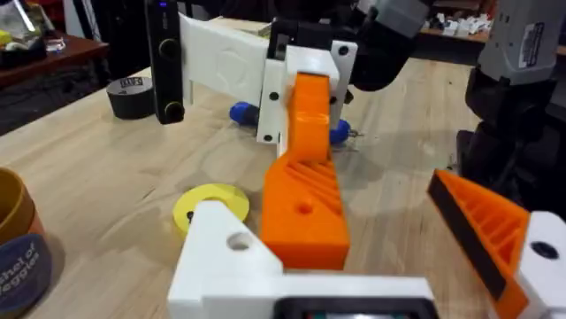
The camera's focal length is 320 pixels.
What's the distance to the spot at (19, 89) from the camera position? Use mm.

2917 mm

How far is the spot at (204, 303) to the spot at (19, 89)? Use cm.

372 cm

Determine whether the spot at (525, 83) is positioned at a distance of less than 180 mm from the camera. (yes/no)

no

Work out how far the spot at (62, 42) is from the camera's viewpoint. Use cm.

131 cm

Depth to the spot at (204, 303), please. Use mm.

122 mm

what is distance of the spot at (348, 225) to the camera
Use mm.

386 mm

